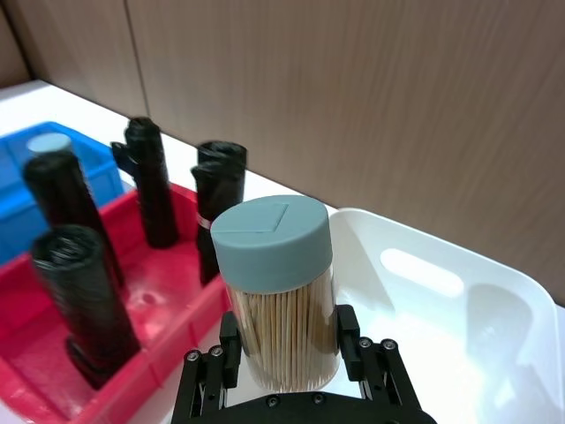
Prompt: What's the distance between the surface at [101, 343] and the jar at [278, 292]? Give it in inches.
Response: ~7.9in.

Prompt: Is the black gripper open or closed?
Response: The gripper is partly open, with its fingers on either side of a container.

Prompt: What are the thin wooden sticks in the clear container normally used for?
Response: They are normally used for picking food from between the teeth or spearing small bites of food.

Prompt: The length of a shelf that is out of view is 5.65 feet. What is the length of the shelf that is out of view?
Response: The shelf is 5.65 feet long.

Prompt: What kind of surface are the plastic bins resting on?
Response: A white tabletop.

